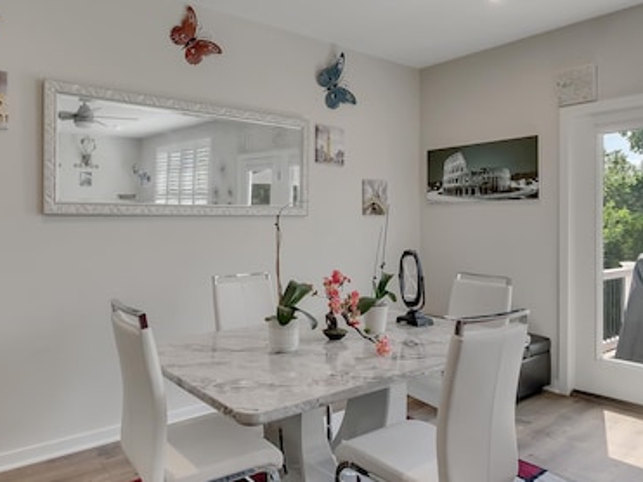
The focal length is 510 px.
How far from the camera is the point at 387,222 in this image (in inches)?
173

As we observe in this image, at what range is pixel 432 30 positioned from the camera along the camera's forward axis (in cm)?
371

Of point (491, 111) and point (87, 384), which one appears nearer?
point (87, 384)

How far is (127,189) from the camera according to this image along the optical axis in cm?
281

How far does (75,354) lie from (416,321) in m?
1.84

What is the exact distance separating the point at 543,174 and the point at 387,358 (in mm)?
2452

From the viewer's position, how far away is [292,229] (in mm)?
3662

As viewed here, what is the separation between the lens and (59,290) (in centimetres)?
259

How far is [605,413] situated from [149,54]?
3642 millimetres

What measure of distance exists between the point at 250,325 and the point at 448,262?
89.3 inches

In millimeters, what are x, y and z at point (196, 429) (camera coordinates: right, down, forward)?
(-484, 716, 1940)

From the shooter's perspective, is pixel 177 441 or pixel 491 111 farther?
pixel 491 111

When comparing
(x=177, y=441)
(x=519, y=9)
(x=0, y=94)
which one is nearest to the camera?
(x=177, y=441)

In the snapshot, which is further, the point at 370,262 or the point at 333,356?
the point at 370,262

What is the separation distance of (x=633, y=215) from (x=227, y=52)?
2.88m

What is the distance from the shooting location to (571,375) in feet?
12.8

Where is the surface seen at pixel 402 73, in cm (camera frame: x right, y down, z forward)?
(69, -147, 449)

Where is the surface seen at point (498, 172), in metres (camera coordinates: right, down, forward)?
(1.36, -0.55, 4.16)

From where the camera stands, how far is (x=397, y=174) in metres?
4.47

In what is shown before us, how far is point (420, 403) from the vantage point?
3.65 metres

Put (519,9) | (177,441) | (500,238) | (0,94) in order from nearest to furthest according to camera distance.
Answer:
(177,441) → (0,94) → (519,9) → (500,238)

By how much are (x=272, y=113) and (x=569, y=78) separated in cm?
209

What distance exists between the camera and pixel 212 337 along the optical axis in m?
2.34
